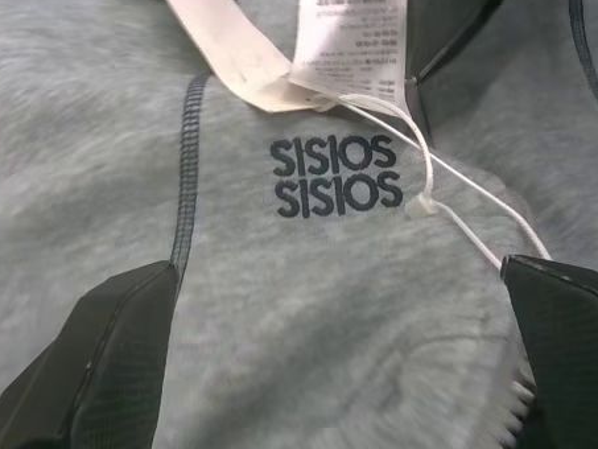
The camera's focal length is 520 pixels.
[request] What's the small dark chest logo at 326,181's width in cm?
[reply] 3.6 centimetres
